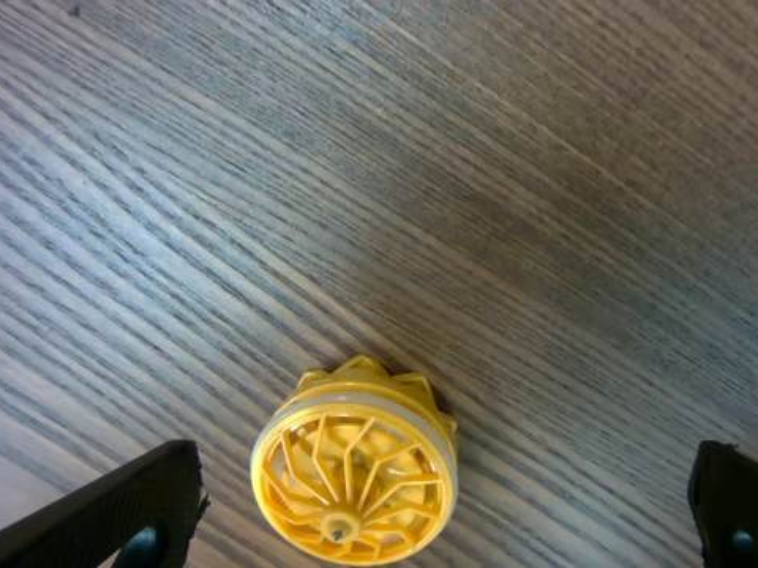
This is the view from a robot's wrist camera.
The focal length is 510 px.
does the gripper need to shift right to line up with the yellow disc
nope
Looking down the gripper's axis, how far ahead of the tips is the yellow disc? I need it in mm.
20
